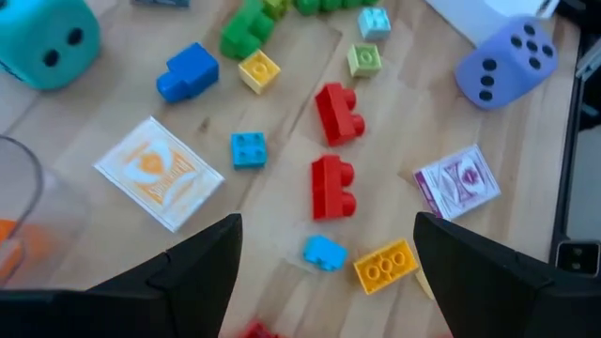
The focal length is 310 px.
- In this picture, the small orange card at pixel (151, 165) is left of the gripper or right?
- Left.
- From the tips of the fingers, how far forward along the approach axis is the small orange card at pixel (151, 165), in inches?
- 6.4 in.
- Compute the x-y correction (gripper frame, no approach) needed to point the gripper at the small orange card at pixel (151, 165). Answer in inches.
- Left: 5.8 in / down: 1.3 in.
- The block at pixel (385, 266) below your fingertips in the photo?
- Yes.
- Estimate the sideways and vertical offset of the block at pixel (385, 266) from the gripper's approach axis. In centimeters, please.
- Right: 7.4 cm / down: 14.1 cm.
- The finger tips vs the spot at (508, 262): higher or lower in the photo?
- Higher.
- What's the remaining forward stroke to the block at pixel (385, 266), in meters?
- 0.163 m.
